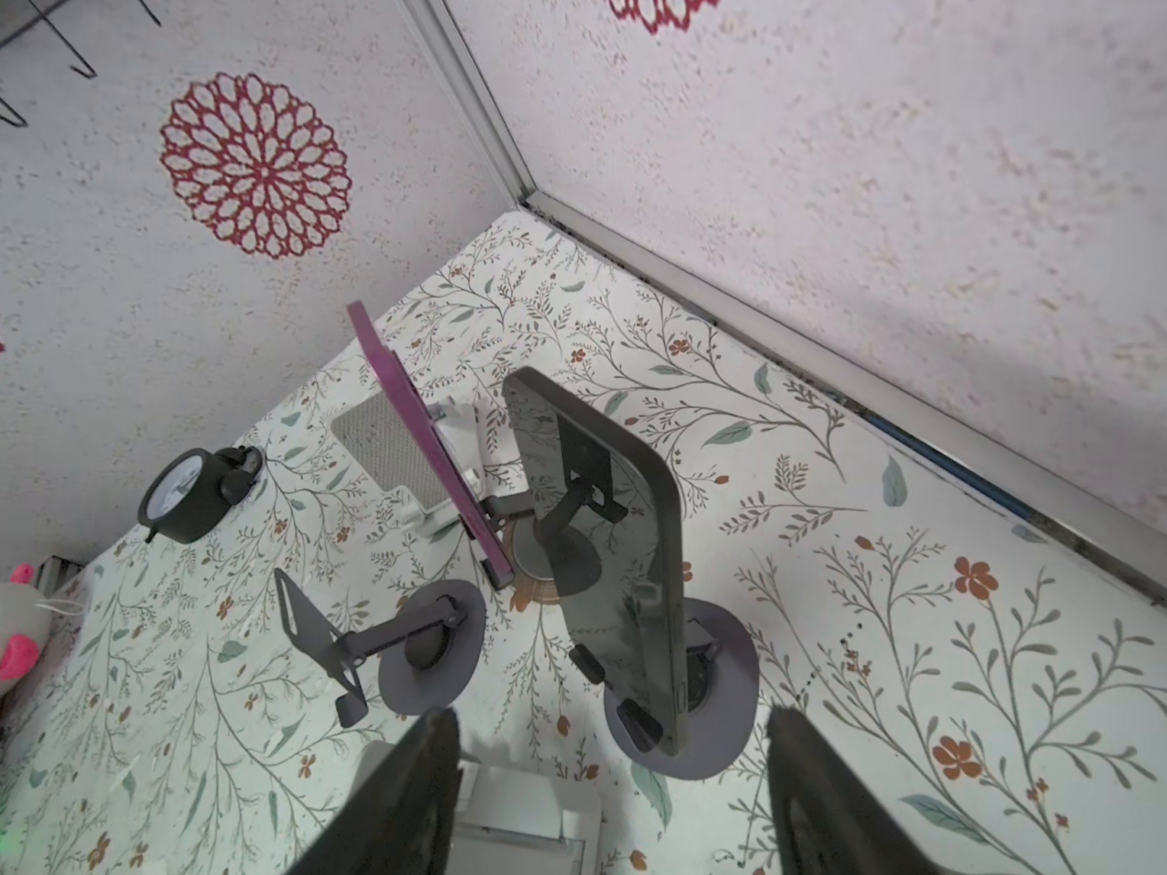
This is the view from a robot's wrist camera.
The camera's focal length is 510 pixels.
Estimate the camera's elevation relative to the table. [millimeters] It's 281 millimeters up.
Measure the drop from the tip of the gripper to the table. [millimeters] The tips are 183 millimeters up.
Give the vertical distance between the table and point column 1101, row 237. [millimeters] Its height is 106 millimeters.
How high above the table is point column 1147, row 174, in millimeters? Its height is 131 millimeters.
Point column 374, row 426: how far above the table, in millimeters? It's 83 millimeters up.
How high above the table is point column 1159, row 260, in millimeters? It's 102 millimeters up.
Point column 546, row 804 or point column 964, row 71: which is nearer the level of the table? Point column 546, row 804 is lower.
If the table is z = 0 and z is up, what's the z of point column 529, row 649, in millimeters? It's 0 millimeters up.
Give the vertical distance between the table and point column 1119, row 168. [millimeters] It's 131 millimeters up.
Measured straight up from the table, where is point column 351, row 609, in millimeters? Its height is 0 millimeters.
